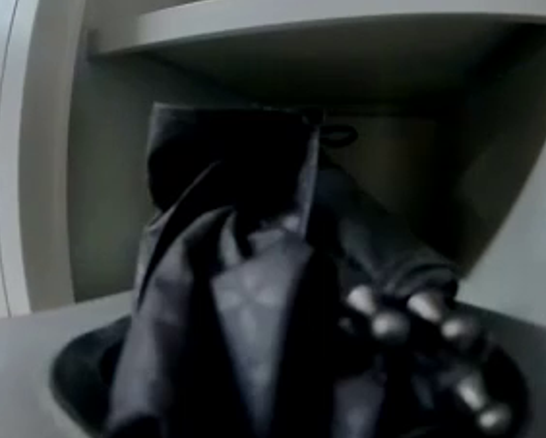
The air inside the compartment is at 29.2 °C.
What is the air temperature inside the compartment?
29.2 °C
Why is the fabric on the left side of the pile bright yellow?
It isn't yellow; it's dark, almost black.
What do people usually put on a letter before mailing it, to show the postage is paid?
A postage stamp
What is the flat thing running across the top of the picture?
A pale shelf board
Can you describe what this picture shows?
A blurry, dim view of a pale shelf compartment holding dark folded umbrellas, with shiny rounded metallic tips pointing toward the camera.
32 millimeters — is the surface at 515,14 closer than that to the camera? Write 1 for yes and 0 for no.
0
